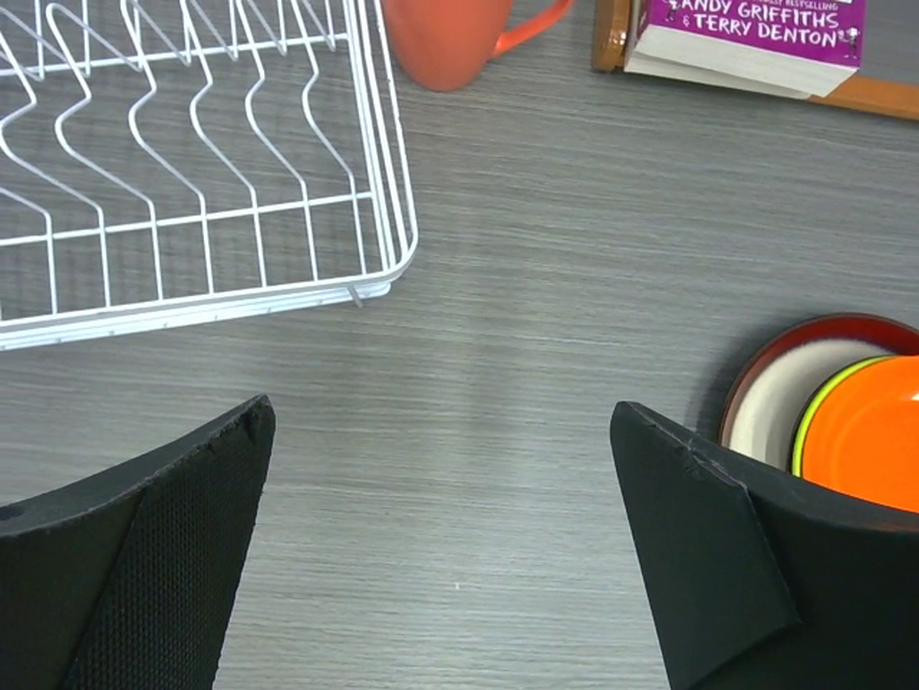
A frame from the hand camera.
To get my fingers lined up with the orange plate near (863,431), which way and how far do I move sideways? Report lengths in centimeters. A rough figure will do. right by 25 cm
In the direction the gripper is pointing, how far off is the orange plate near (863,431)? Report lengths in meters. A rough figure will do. around 0.09 m
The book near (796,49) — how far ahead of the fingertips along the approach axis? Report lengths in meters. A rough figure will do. around 0.26 m
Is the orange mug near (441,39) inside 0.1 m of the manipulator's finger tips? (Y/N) N
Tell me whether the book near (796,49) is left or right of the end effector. right
